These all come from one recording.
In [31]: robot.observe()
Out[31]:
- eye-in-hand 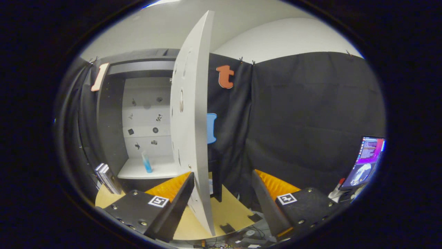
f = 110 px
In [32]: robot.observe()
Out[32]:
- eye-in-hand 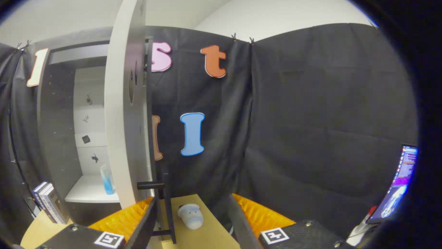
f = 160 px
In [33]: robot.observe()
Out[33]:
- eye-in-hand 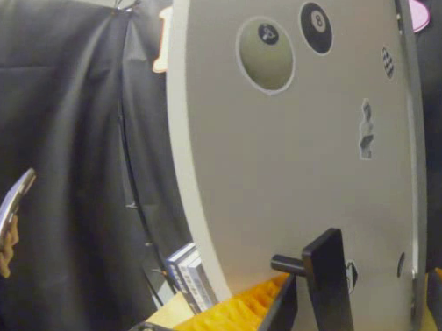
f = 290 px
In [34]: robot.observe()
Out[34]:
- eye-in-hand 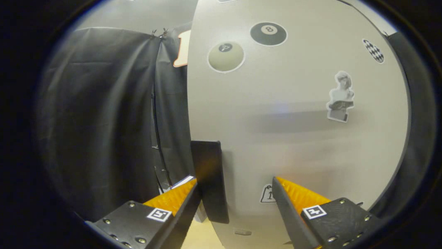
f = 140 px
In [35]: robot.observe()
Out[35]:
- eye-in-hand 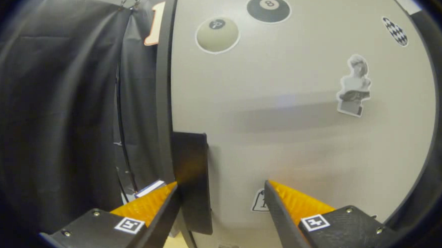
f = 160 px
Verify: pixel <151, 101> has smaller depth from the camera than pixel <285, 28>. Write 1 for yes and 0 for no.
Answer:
0
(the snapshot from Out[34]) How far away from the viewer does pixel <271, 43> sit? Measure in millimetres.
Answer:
It's 105 mm away.
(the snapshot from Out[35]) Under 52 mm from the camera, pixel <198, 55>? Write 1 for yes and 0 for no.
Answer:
0
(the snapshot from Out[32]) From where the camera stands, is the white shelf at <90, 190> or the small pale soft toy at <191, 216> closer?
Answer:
The white shelf, I think.
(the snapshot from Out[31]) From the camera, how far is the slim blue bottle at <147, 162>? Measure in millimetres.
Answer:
430 mm, roughly.
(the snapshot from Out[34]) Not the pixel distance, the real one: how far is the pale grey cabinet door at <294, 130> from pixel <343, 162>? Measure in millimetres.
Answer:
Around 71 mm, point to point.
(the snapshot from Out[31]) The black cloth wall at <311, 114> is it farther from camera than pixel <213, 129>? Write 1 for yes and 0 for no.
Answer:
0
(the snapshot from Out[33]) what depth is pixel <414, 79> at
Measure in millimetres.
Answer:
Depth: 324 mm.
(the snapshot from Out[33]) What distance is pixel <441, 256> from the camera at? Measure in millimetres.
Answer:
Somewhere near 721 mm.
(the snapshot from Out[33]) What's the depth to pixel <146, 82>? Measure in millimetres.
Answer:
I'd say 934 mm.
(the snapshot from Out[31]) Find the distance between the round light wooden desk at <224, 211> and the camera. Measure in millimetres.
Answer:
Close to 490 mm.
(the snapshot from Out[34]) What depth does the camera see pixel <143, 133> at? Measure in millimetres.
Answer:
Estimated at 547 mm.
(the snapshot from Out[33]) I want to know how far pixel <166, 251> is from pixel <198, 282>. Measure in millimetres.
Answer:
About 329 mm apart.
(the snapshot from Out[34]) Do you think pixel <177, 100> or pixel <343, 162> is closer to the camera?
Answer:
That would be pixel <343, 162>.
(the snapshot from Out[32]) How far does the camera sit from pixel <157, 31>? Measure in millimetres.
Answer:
Around 763 mm.
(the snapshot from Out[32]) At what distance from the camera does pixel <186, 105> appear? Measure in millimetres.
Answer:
It's 896 mm away.
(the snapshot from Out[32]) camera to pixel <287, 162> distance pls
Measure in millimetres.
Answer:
Approximately 775 mm.
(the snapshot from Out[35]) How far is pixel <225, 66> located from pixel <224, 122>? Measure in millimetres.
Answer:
I'd say 51 mm.
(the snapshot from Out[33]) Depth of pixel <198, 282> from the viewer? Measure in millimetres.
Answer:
Roughly 777 mm.
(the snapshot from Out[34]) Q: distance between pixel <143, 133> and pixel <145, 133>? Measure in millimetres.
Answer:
Estimated: 11 mm.
